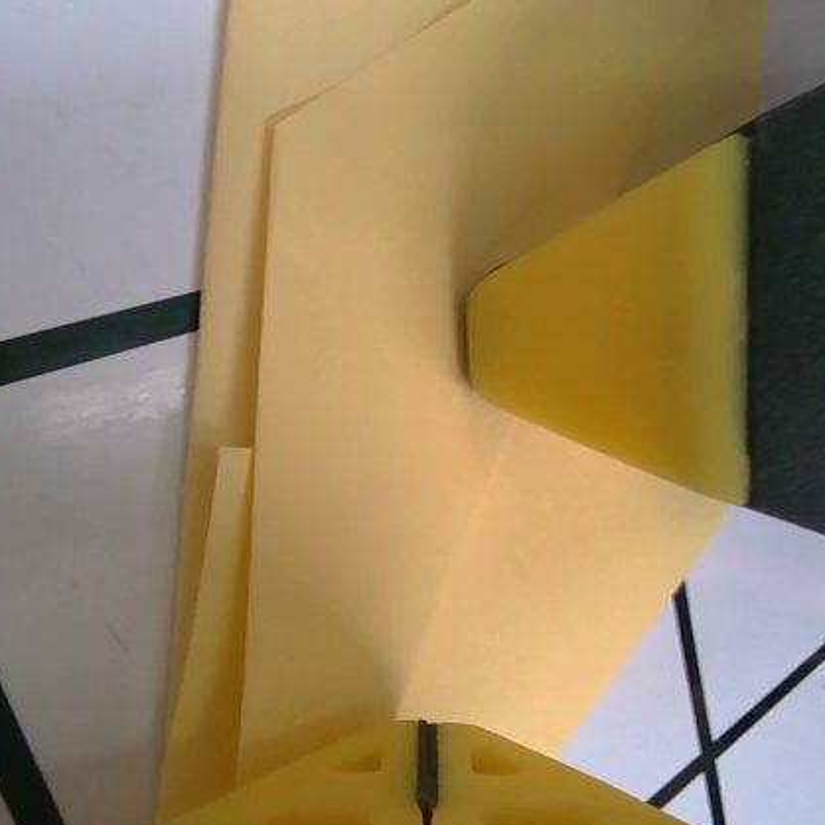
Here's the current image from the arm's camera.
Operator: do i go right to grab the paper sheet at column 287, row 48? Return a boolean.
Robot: false
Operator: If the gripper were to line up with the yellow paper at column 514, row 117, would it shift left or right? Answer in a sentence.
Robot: Relative to my fingers, the yellow paper at column 514, row 117 is on my right.
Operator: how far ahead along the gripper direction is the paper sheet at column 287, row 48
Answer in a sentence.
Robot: The paper sheet at column 287, row 48 lies ahead of the gripper tips, along the gripper axis, by 3.0 cm.
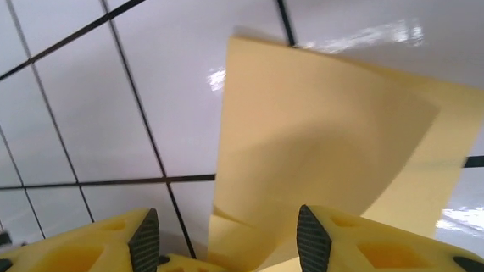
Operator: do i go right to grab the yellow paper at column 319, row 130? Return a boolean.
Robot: true
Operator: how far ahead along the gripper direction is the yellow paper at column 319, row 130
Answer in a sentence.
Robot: The yellow paper at column 319, row 130 lies ahead of the gripper tips, along the gripper axis, by 5.0 cm.
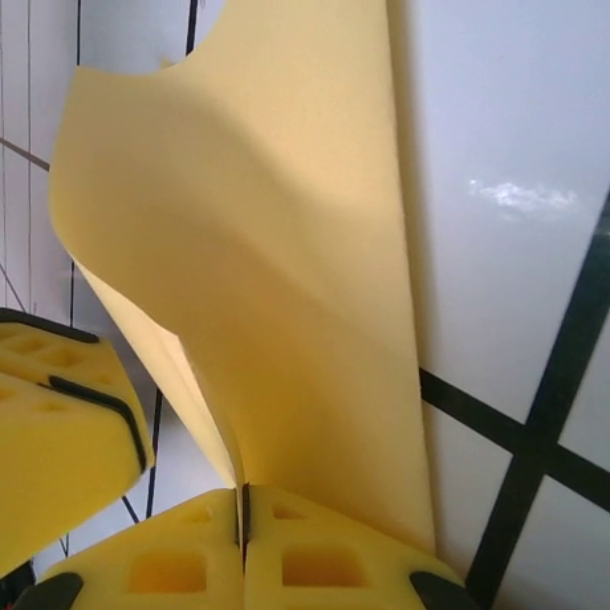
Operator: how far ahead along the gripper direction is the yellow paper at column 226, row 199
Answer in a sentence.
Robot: The yellow paper at column 226, row 199 lies ahead of the gripper tips, along the gripper axis, by 3.3 cm.
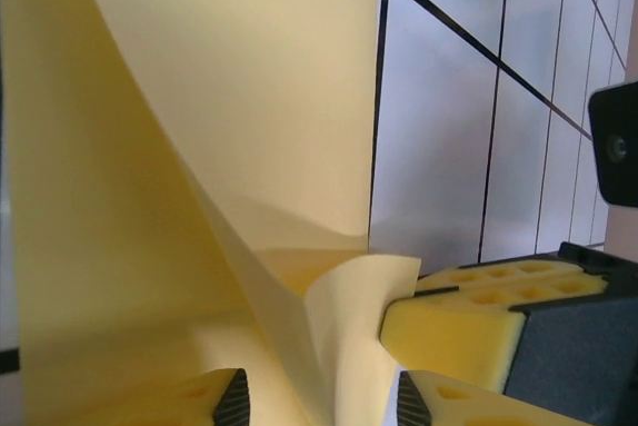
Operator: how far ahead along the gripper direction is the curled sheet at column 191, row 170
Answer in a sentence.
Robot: The curled sheet at column 191, row 170 lies ahead of the gripper tips, along the gripper axis, by 1.8 cm.
